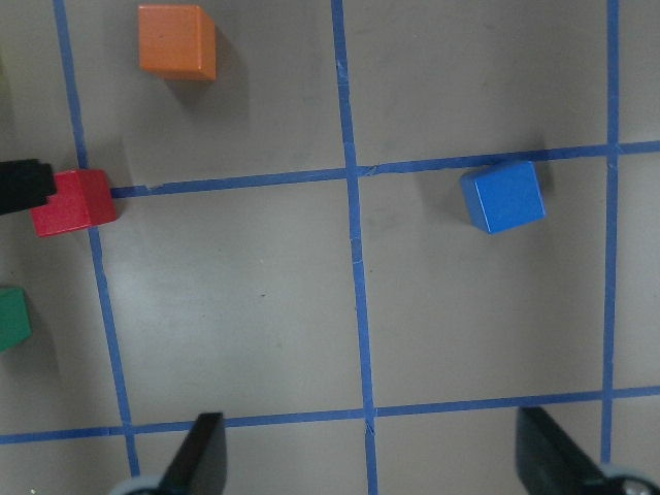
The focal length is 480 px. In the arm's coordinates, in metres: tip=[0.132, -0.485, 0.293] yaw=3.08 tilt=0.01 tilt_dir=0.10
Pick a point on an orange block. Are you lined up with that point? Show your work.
Orange block: at (177, 33)
Spot straight below the gripper: (349, 277)
Offset right in the picture ≈ -0.131 m
Offset up in the picture ≈ 0.204 m
Picture right, in the arm's axes = (cos(yaw), sin(yaw)) = (cos(3.08), sin(3.08)) = (-0.998, 0.062)
Picture up, in the arm's axes = (-sin(yaw), cos(yaw)) = (-0.062, -0.998)
Move = offset right · picture right + offset up · picture up = -0.131 · (-0.998, 0.062) + 0.204 · (-0.062, -0.998) = (0.118, -0.212) m
New position = tip + move = (0.132, -0.485) + (0.118, -0.212) = (0.250, -0.697) m
Length of the move = √(0.118² + (-0.212)²) = 0.243 m
Lined up (within 0.02 m)? 0.243 ≥ 0.02, so no
